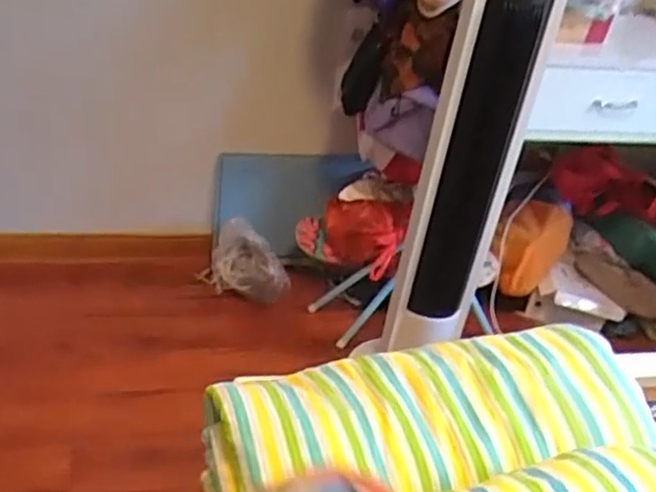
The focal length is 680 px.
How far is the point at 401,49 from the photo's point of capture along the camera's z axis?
1692 millimetres

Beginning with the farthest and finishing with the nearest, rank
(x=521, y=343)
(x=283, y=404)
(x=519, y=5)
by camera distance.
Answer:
(x=519, y=5) → (x=521, y=343) → (x=283, y=404)

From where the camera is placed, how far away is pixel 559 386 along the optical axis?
915 mm

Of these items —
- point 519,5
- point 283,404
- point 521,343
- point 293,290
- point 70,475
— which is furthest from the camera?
point 293,290

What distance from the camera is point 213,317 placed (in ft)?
6.377

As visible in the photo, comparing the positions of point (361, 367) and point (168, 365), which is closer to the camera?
point (361, 367)

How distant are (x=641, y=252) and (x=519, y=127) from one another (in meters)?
0.854

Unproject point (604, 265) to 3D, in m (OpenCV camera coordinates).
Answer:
(0.797, 0.059, 2.113)

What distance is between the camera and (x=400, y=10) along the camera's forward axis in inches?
62.62

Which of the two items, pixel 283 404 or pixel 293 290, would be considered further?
pixel 293 290

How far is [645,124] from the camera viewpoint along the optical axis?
1.693 meters

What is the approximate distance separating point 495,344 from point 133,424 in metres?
0.917

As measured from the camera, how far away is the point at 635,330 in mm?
2180

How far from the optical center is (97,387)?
157.0cm

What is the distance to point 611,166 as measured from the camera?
2.010 meters

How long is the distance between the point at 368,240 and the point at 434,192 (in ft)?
1.297

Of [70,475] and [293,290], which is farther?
[293,290]

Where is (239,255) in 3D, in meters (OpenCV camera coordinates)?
(-0.252, 0.028, 1.920)

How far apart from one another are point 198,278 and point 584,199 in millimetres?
1112

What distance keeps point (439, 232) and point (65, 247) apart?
1068mm

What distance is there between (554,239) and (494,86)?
0.788m

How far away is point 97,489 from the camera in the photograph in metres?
1.425

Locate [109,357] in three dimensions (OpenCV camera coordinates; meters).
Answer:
(-0.550, 0.282, 1.656)
